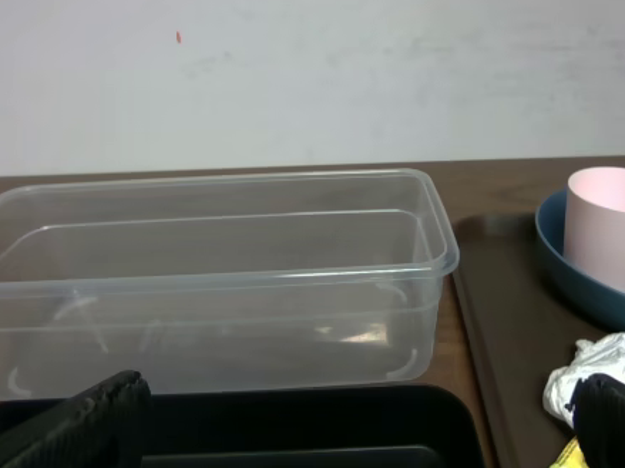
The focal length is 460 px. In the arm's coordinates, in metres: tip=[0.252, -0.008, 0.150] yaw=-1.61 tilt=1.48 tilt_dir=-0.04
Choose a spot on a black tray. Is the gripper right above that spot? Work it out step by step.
Black tray: pixel (379, 438)
Going straight down, the gripper lands: below the picture
Offset right in the picture ≈ 0.007 m
Offset up in the picture ≈ 0.098 m
Picture right, in the arm's axes = (cos(yaw), sin(yaw)) = (cos(-1.61), sin(-1.61)) = (-0.039, -0.999)
Picture up, in the arm's axes = (-sin(yaw), cos(yaw)) = (0.999, -0.039)
Move = offset right × picture right + offset up × picture up = 0.007 × (-0.039, -0.999) + 0.098 × (0.999, -0.039) = (0.098, -0.011) m
Target = tip + move = (0.252, -0.008) + (0.098, -0.011) = (0.350, -0.019) m
Distance to move = √(0.098² + (-0.011)²) = 0.099 m
Lined up (within 0.02 m)? 0.099 ≥ 0.02, so no
